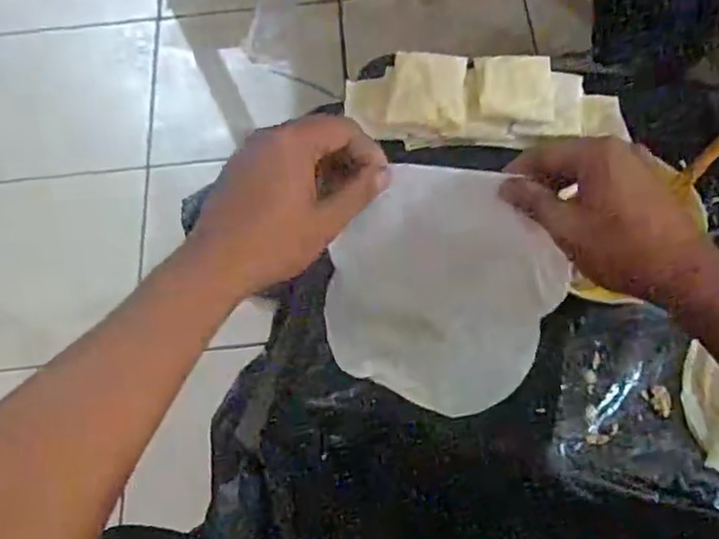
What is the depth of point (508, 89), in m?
0.64
